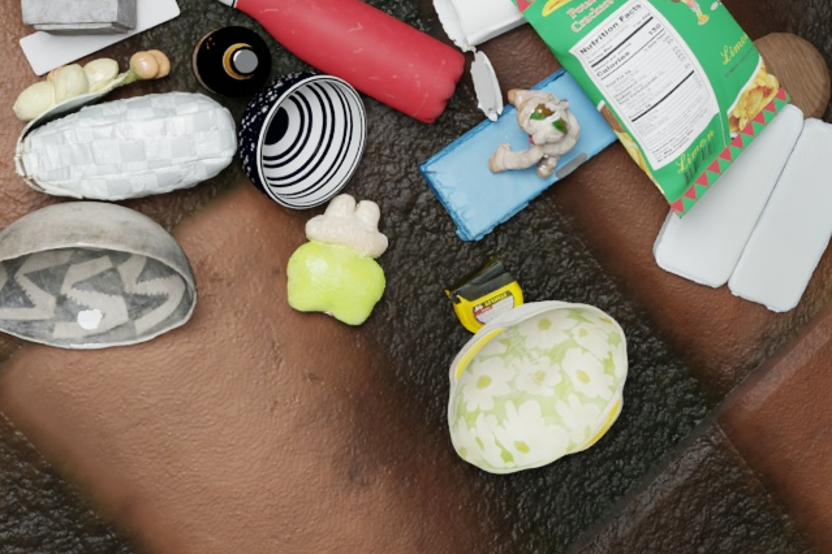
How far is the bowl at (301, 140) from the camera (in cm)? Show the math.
Edges: (304, 70), (303, 209)
Actual span ≈ 12.3 cm
Span in the image = √((304 − 303)² + (209 − 70)²) = 139 px
Focal length ≈ 1190 px
Distance = focal length × actual span / span in the image = 1190 × 12.3 / 139 = 105.3 cm
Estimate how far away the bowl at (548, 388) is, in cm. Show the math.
Edges: (448, 388), (625, 388)
Actual span ≈ 16.7 cm
Span in the image = 625 − 448 = 177 px
Distance = focal length × actual span / span in the image = 1190 × 16.7 / 177 = 112.3 cm
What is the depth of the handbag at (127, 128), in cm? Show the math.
Edges: (17, 139), (236, 138)
Actual span ≈ 18.3 cm
Span in the image = √((236 − 17)² + (139 − 138)²) = 219 px
Distance = focal length × actual span / span in the image = 1190 × 18.3 / 219 = 99.4 cm
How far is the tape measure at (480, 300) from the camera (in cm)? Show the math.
Edges: (455, 313), (513, 276)
Actual span ≈ 6.6 cm
Span in the image = √((513 − 455)² + (313 − 276)²) = 69 px
Distance = focal length × actual span / span in the image = 1190 × 6.6 / 69 = 113.8 cm
